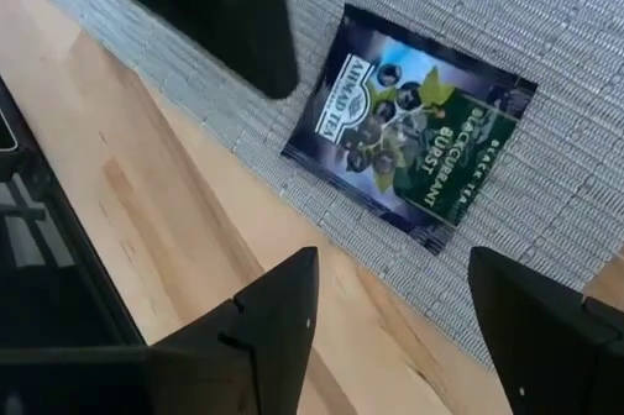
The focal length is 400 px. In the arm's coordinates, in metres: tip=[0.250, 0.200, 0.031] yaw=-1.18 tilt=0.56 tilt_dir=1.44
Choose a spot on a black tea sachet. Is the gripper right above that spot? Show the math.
Black tea sachet: at (410, 130)
Spot straight below the gripper: (438, 237)
Offset right in the image: about -0.010 m
Offset up in the image: about 0.038 m
Image right, in the arm's axes = (cos(yaw), sin(yaw)) = (cos(-1.18), sin(-1.18)) = (0.381, -0.925)
Image up, in the arm's axes = (-sin(yaw), cos(yaw)) = (0.925, 0.381)
Move = offset right * image right + offset up * image up = -0.010 * (0.381, -0.925) + 0.038 * (0.925, 0.381) = (0.031, 0.024) m
New position = tip + move = (0.250, 0.200) + (0.031, 0.024) = (0.281, 0.224) m
Distance to move = sqrt(0.031^2 + 0.024^2) = 0.039 m
Lined up (within 0.02 m)? 0.039 >= 0.02, so no
